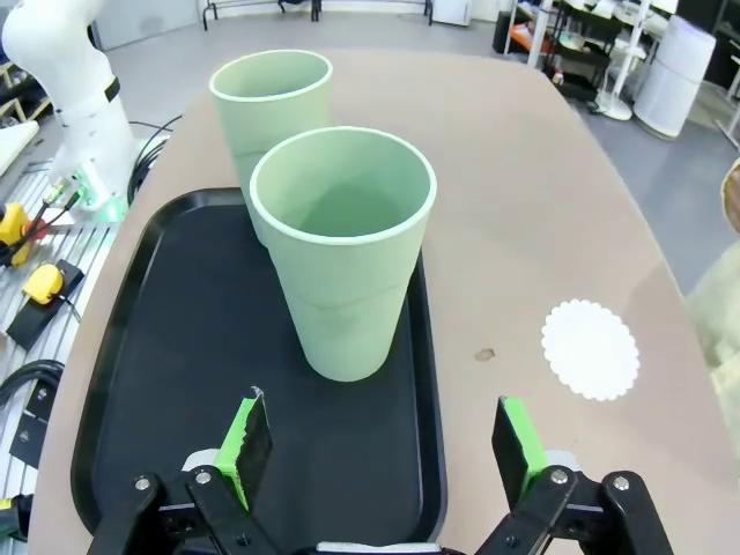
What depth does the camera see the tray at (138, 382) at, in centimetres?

28.8 centimetres

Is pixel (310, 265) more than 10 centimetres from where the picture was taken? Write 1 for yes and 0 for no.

1

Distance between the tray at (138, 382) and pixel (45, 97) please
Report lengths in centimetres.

325.5 centimetres

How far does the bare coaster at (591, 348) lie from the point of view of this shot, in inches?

12.7 inches

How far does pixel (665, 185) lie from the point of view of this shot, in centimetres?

191.9 centimetres

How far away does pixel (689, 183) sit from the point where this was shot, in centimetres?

196.4 centimetres

